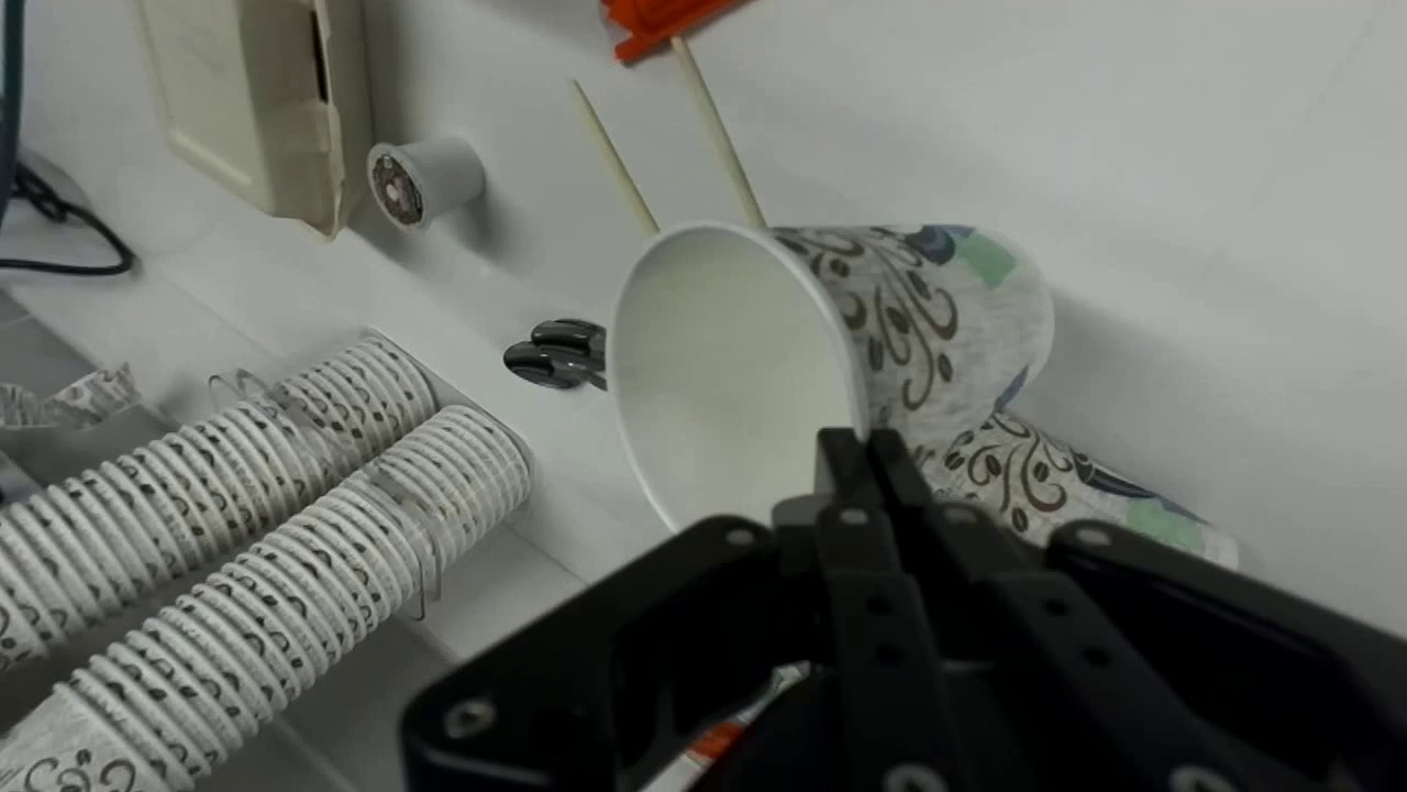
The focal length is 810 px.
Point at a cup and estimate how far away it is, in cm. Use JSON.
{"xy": [892, 326], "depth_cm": 18.5}
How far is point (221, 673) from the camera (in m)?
0.429
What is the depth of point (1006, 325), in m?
0.228
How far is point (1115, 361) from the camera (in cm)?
30.5
